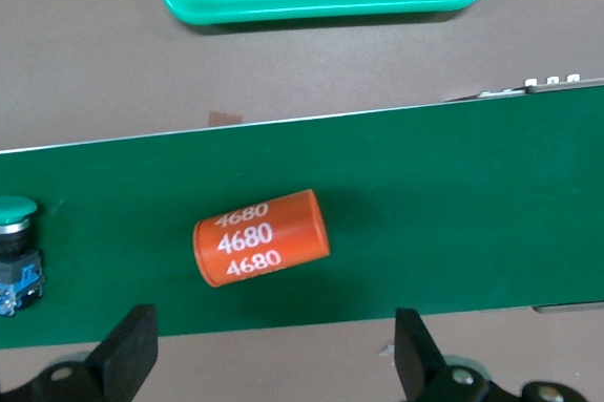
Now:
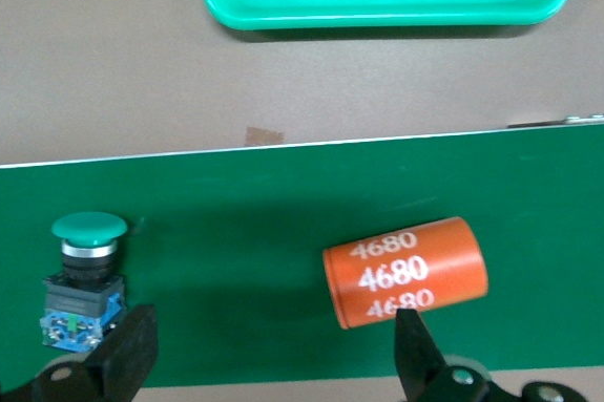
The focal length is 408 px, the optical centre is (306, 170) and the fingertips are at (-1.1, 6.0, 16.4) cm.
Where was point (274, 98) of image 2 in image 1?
[232, 84]
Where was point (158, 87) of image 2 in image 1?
[127, 79]
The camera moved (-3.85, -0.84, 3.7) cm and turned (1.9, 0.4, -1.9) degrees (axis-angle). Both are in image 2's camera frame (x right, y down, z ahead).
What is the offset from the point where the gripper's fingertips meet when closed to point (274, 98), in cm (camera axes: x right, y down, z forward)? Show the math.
Match in image 1: (232, 84)
Lens distortion: small
Corrected for the turn = (232, 84) rotated by (-1.9, -0.4, 1.9) degrees = (232, 96)
Parallax in x = 232 - 274 = -42 px
Pixels from centre = 232 - 306 = -74 px
Depth = (focal length * move right - pixels from centre * move ahead) / parallax = (408 * (-3.85) - (-74) * 3.7) / (-42) = (-1570.8 - (-273.8)) / (-42) = -1297 / (-42) = 30.9 cm
Right of the camera = (x - centre x) * depth / focal length = (274 - 306) * 30.9 / 408 = -2.4 cm
Down from the camera = (y - centre y) * depth / focal length = (98 - 170) * 30.9 / 408 = -5.5 cm
Offset = (right, down, depth) - fingertips = (-2.4, -5.5, 30.9) - (-1.1, 6.0, 16.4) = (-1.3, -11.5, 14.5) cm
Would the fingertips close on that exact spot? no
